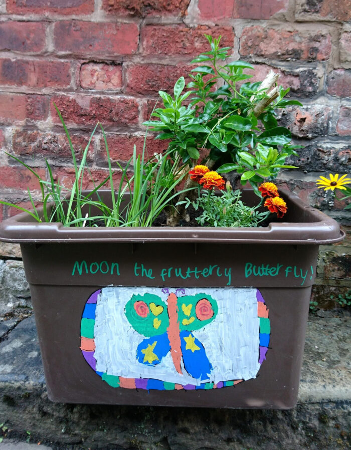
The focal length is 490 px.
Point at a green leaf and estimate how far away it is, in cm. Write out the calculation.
Pixel: (276, 136)
Edge pixels: (257, 138), (291, 135)
Size in the image = √((291 - 257)² + (138 - 135)²) = 34 px
True size ≈ 7.2 cm
Depth = focal length · true size / size in the image = 490 · 7.2 / 34 = 103.8 cm
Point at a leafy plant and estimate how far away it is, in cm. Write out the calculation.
Pixel: (225, 119)
Edge pixels: (176, 82), (292, 167)
Size in the image = √((292 - 176)² + (167 - 82)²) = 144 px
True size ≈ 30.5 cm
Depth = focal length · true size / size in the image = 490 · 30.5 / 144 = 103.8 cm
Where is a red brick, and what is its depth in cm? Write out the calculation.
Pixel: (182, 39)
Edge pixels: (142, 41), (233, 36)
Size in the image = √((233 - 142)² + (41 - 36)²) = 91 px
True size ≈ 22.6 cm
Depth = focal length · true size / size in the image = 490 · 22.6 / 91 = 121.7 cm
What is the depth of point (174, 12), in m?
1.212
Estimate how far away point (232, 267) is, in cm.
91.6
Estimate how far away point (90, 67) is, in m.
1.249
